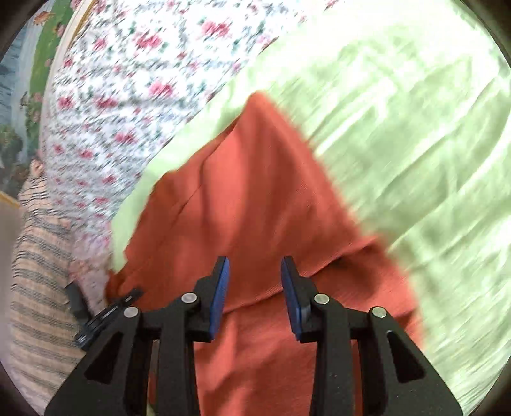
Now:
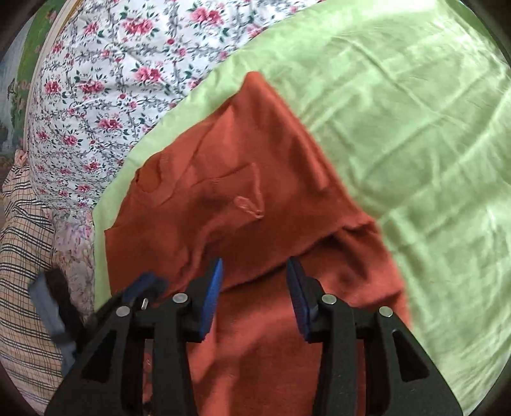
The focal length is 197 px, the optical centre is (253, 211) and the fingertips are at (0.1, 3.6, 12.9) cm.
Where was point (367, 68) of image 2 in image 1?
[381, 78]
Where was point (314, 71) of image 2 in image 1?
[329, 82]
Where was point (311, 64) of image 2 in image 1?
[326, 74]
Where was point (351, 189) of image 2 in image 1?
[366, 209]
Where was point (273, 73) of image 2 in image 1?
[288, 86]
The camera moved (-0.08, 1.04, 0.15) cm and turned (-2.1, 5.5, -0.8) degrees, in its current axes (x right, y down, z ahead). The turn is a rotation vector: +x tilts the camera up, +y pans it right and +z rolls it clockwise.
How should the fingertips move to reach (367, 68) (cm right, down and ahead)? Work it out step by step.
Same point in image 1: (381, 78)
Lens distortion: too large to triangulate
Depth ≈ 14.0 cm
Right of the camera ≈ 11.9 cm
Down from the camera ≈ -15.1 cm
Offset = (right, down, depth) − fingertips = (11.9, -15.1, 14.0) − (0.1, 3.6, 12.9) = (11.8, -18.7, 1.1) cm
Between the fingers? no
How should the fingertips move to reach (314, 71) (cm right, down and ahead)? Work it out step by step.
Same point in image 1: (329, 82)
Lens distortion: too large to triangulate
Depth ≈ 17.7 cm
Right of the camera ≈ 6.9 cm
Down from the camera ≈ -16.0 cm
Offset = (right, down, depth) − fingertips = (6.9, -16.0, 17.7) − (0.1, 3.6, 12.9) = (6.8, -19.6, 4.8) cm
Between the fingers? no
